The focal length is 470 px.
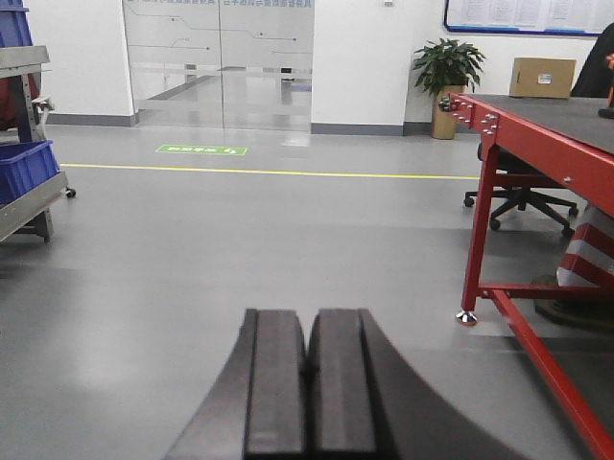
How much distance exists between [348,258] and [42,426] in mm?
1385

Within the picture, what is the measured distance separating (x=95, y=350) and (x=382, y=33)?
4042 mm

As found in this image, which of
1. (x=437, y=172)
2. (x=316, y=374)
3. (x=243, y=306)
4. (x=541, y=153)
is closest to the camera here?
(x=316, y=374)

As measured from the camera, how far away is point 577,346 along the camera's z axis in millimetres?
1671

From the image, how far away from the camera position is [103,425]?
1.279 meters

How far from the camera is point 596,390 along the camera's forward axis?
1.462 metres

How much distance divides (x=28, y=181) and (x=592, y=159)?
1.931 m

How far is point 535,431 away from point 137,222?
6.822 ft

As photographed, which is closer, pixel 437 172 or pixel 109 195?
pixel 109 195

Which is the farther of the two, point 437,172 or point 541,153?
point 437,172

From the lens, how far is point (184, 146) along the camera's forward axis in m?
4.255

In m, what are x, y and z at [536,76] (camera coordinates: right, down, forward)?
(0.916, -0.559, 1.915)

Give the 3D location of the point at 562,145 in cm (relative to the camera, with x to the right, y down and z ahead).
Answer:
(63.0, -17.3, 118.2)

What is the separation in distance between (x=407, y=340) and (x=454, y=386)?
0.247 metres

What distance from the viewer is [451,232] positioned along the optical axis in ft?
8.485

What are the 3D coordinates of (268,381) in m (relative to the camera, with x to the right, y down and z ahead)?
(-0.008, 0.032, 0.090)

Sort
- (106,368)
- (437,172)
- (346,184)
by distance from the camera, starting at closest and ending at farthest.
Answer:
(106,368)
(346,184)
(437,172)

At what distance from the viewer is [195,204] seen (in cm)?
287.3

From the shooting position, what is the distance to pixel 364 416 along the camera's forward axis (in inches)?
3.33

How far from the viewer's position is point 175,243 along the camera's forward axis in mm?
2351

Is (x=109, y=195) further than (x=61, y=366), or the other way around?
(x=109, y=195)

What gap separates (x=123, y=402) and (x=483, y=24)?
15.799 ft

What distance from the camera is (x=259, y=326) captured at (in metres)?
0.105
